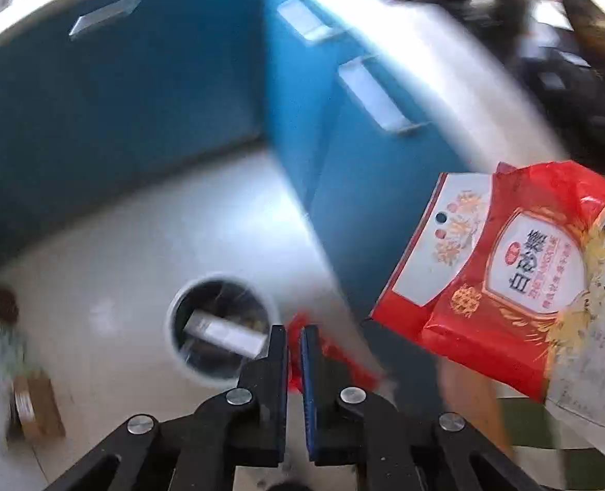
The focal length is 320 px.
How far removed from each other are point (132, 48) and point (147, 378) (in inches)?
34.17

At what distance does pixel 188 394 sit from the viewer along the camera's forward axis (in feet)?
2.595

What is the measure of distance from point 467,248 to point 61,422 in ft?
3.796

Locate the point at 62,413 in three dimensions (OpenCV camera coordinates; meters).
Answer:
(-0.780, 0.550, 0.694)

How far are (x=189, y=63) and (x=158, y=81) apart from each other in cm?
8.6

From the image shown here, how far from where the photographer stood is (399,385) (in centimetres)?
66.5

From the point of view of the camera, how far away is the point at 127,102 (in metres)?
0.618

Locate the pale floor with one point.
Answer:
[124,261]

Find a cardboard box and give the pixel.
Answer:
(35,403)

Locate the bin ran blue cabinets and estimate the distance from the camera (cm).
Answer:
[124, 106], 62.1 cm

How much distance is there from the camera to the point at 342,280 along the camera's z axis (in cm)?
79.9

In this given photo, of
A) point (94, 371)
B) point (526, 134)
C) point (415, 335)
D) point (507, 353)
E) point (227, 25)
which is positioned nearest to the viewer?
point (507, 353)

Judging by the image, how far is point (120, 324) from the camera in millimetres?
829

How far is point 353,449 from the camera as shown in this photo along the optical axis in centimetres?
6.5

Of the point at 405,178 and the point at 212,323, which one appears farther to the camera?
the point at 212,323

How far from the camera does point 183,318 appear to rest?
671 millimetres

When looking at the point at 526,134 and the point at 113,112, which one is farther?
the point at 113,112

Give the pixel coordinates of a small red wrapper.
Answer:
(354, 370)

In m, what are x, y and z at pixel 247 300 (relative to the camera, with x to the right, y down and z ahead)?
(-0.130, 0.133, 0.738)

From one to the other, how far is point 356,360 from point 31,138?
1070 mm

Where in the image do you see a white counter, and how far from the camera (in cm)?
(419, 13), 31.0 cm

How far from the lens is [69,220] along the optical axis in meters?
0.870
